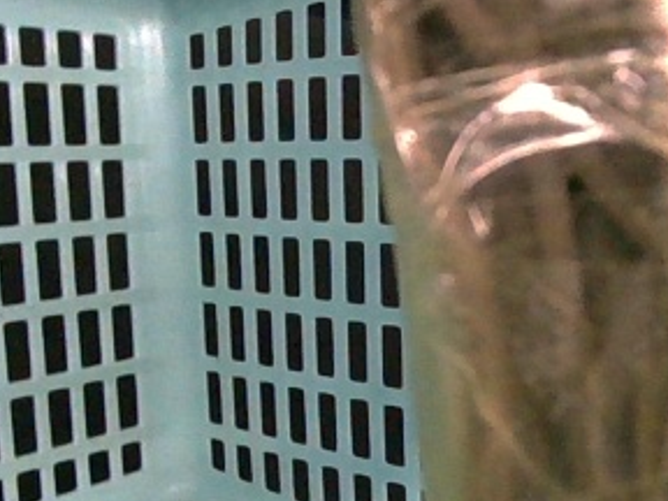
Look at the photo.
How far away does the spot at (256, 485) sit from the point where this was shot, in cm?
35.5 cm

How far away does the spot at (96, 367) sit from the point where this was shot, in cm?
32.7 cm

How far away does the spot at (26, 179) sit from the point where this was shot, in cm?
30.4 cm

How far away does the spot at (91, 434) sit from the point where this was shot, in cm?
33.0 cm

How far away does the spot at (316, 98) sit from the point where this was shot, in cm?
28.4 cm

